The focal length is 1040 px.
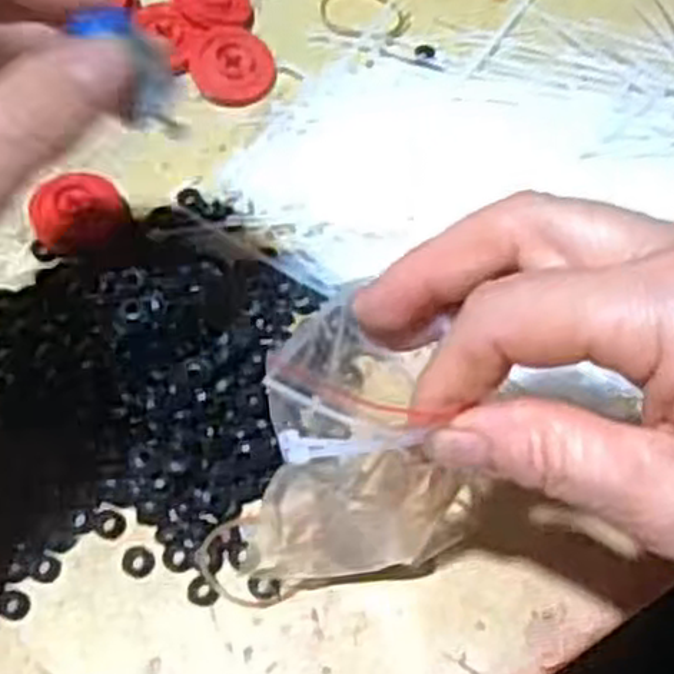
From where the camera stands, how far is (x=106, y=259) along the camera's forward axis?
384 mm

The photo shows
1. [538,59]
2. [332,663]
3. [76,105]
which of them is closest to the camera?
[76,105]

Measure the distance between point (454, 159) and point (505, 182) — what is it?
0.022 metres

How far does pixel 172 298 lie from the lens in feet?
1.216

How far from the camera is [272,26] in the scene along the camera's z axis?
437 millimetres

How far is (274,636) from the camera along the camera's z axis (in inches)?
12.85

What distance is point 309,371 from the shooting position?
272 mm

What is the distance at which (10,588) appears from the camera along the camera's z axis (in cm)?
34.0

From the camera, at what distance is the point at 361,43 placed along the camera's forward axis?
1.383 feet

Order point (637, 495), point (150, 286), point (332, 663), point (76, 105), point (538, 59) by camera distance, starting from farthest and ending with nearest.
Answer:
point (538, 59)
point (150, 286)
point (332, 663)
point (76, 105)
point (637, 495)

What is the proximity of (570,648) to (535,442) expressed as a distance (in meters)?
0.118

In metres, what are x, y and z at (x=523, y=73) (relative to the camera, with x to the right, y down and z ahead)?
(0.074, -0.105, 0.416)

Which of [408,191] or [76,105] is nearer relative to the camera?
[76,105]

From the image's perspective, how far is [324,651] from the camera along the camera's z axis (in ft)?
1.058

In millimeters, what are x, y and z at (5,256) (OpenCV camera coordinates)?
(-123, -29, 398)

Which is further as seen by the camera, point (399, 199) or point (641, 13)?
point (641, 13)

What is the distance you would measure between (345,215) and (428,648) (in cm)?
15.9

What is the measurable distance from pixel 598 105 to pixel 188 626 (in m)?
0.248

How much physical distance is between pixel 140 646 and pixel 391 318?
0.146 metres

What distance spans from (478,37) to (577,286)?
24.5cm

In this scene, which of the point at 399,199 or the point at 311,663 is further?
the point at 399,199

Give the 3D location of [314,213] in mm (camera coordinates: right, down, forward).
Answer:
(-8, -45, 387)

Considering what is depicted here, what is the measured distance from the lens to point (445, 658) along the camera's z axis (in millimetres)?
317
